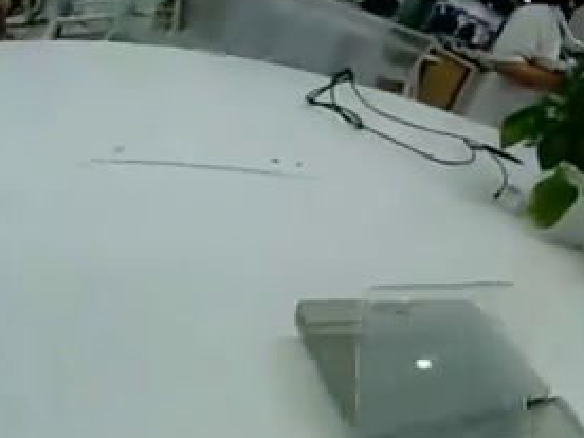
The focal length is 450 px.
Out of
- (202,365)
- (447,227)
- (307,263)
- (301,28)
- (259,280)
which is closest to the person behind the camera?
(202,365)

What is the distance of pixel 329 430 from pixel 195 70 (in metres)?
0.76

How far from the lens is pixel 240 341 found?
293mm

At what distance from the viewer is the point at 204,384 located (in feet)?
0.84

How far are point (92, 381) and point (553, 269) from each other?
1.906ft

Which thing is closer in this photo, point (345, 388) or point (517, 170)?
point (345, 388)

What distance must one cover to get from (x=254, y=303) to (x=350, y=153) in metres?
0.39

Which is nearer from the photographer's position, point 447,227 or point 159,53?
point 447,227

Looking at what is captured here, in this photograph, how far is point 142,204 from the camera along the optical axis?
40.6 centimetres

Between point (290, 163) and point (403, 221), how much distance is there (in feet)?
0.52

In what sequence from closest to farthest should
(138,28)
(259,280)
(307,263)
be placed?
1. (259,280)
2. (307,263)
3. (138,28)

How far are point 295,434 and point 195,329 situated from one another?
100 mm

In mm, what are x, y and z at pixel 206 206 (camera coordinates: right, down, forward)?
(-84, -15, 430)

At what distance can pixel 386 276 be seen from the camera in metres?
0.41

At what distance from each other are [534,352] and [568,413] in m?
0.13

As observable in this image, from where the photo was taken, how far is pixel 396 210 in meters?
0.54

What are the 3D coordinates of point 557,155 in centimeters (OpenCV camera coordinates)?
(39.0, -11.5, 59.1)

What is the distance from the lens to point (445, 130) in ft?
3.41

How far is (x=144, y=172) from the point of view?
45.6 cm

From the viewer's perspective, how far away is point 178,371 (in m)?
0.26

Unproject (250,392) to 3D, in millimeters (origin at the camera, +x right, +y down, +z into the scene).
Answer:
(-29, 103, 260)

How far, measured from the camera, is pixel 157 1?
2226 mm

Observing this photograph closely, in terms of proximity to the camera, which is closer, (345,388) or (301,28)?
(345,388)
